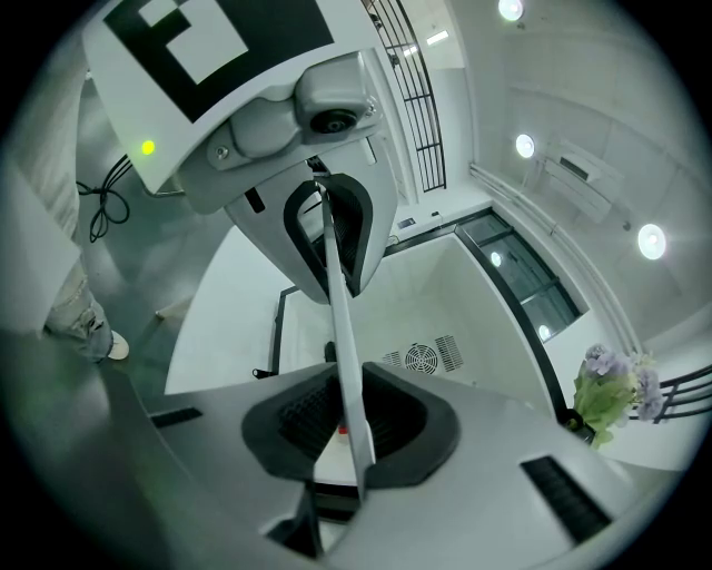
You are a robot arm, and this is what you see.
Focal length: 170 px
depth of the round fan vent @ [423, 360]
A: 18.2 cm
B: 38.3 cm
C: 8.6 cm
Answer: B
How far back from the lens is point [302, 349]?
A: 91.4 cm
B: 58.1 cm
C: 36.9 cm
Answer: C
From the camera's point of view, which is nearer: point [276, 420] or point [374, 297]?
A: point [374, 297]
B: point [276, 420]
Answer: B
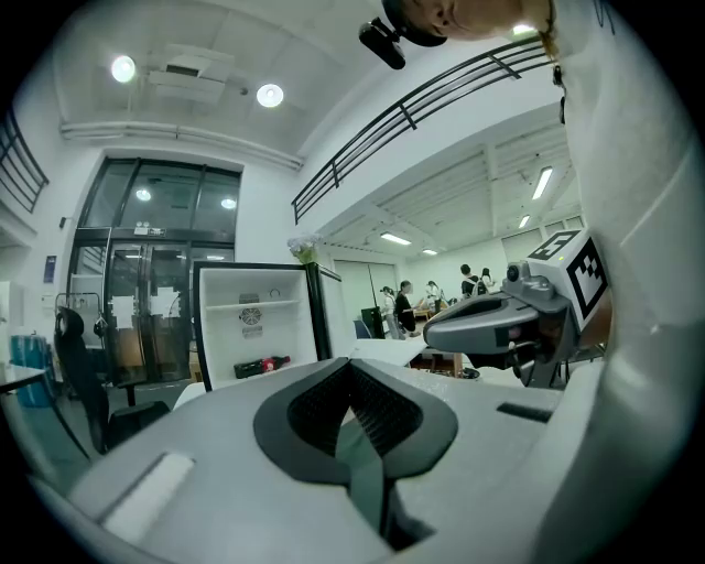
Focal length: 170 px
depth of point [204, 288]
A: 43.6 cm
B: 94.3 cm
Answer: A
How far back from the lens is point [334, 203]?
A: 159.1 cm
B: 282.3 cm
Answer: B
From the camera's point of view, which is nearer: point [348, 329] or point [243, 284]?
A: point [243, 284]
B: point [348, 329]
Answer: A
